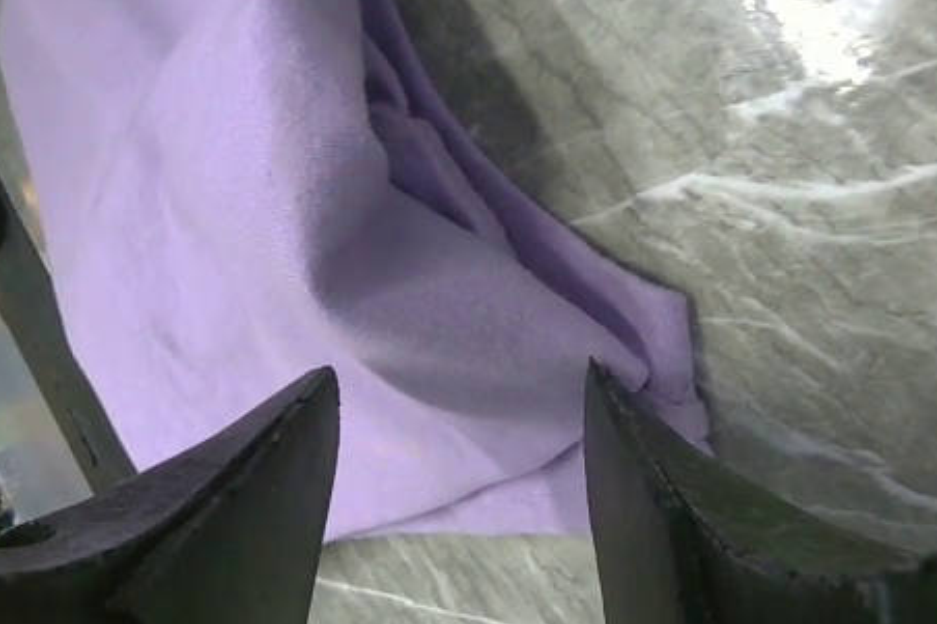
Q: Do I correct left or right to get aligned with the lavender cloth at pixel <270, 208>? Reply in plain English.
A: Left, as far as I can tell.
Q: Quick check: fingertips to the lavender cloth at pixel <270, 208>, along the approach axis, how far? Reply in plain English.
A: The lavender cloth at pixel <270, 208> is 0.8 in ahead.
